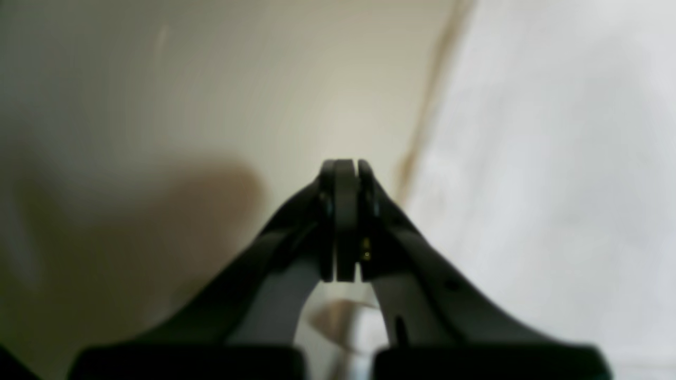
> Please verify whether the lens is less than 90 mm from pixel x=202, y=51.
no
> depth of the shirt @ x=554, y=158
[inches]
Around 6.4 in.
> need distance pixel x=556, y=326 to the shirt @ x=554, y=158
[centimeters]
Around 9.2 cm.
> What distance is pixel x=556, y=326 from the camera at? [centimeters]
Pixel x=556, y=326 sits about 15.0 cm away.
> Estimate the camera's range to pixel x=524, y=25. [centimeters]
Approximately 17.6 cm.
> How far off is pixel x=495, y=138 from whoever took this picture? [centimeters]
Somewhere near 17.0 cm.
